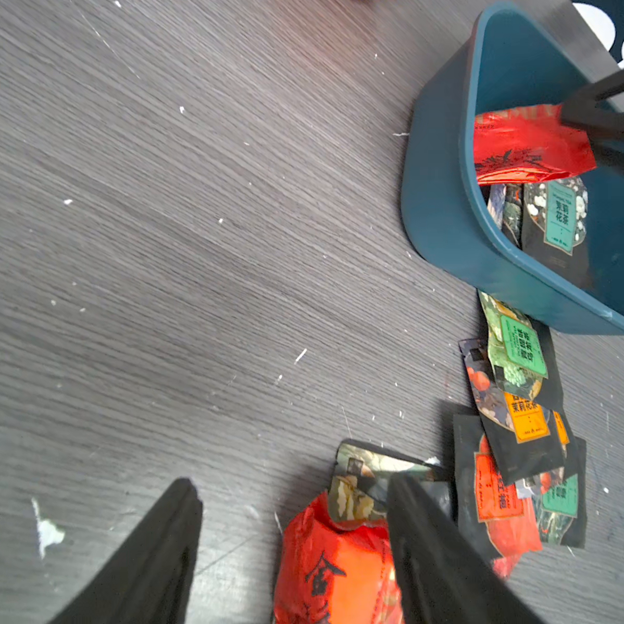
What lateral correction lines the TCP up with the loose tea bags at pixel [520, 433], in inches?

It comes to 6.2 in right.

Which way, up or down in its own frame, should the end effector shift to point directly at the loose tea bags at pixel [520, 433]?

The gripper should go down.

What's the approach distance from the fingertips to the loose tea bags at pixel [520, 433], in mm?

Approximately 110 mm.

